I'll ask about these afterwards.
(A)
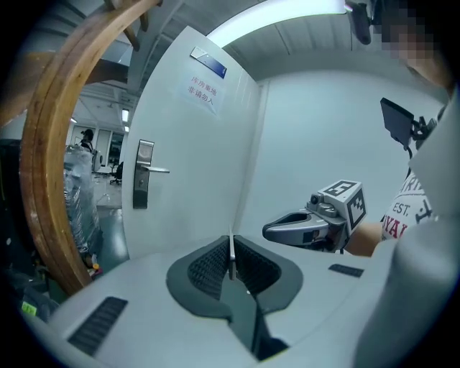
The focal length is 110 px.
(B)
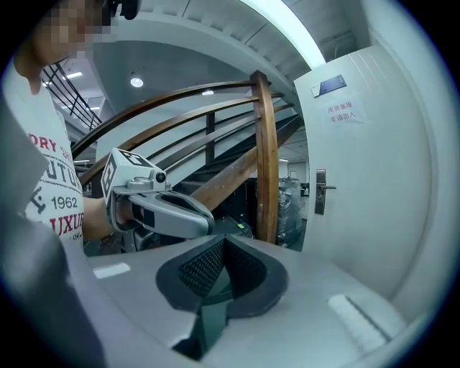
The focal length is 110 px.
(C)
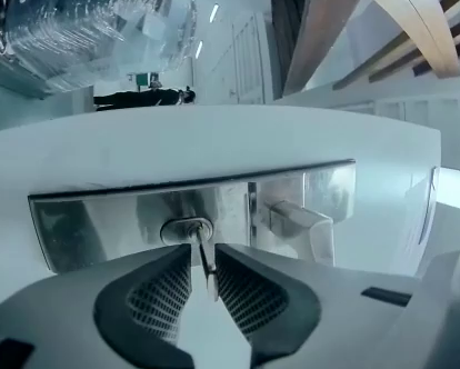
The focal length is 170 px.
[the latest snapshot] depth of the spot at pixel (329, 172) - 17.0 centimetres
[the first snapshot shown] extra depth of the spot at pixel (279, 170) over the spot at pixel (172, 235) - 20.9 centimetres
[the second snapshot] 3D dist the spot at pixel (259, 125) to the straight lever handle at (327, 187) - 84.0 centimetres
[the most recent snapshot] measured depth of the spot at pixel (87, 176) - 9.7 centimetres
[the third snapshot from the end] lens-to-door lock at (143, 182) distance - 45.4 centimetres
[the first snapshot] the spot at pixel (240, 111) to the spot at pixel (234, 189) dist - 67.1 centimetres
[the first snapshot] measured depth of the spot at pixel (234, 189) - 94.7 centimetres
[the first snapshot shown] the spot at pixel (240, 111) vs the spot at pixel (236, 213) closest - The spot at pixel (240, 111)
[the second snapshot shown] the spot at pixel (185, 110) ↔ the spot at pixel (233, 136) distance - 128.1 centimetres
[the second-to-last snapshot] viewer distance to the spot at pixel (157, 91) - 164.3 centimetres
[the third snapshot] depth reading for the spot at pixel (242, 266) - 8.5 centimetres
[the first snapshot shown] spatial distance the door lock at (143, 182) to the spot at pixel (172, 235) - 38.2 centimetres
